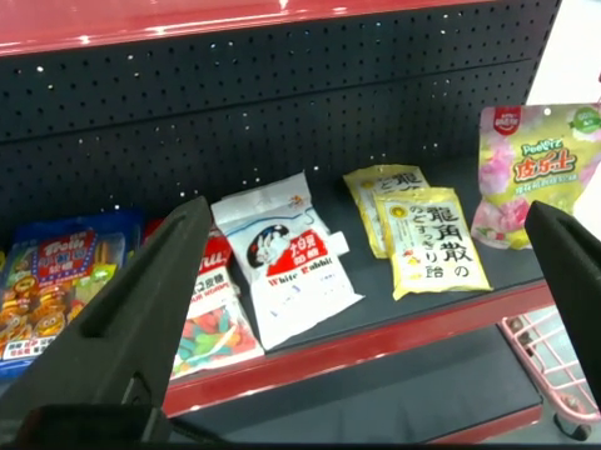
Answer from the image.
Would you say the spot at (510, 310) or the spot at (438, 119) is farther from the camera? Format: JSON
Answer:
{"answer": "spot at (438, 119)"}
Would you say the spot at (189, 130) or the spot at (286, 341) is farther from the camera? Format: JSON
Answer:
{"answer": "spot at (189, 130)"}
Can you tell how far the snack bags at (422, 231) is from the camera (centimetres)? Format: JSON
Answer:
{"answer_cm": 57.6}
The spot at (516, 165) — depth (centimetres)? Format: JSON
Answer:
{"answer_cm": 50.7}
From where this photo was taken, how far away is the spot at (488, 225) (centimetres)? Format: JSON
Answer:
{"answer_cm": 56.5}
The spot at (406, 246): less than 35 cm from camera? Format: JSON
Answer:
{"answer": false}
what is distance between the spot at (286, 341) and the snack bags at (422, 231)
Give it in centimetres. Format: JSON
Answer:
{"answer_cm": 24.6}
